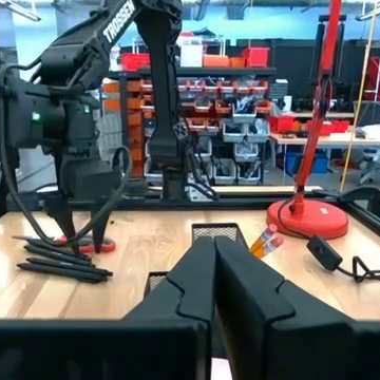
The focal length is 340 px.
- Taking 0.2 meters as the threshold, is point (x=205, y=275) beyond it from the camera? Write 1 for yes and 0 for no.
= 0
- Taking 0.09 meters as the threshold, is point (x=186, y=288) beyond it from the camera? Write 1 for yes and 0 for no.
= 0
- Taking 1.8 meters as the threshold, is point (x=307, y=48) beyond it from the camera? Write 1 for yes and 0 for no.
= 1
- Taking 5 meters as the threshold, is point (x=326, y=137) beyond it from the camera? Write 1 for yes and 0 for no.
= 0
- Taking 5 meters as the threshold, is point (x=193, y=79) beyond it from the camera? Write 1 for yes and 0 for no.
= 0
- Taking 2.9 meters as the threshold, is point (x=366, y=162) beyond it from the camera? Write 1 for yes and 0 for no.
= 1
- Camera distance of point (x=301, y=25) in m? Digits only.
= 4.49
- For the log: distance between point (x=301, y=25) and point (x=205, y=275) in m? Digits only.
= 5.13
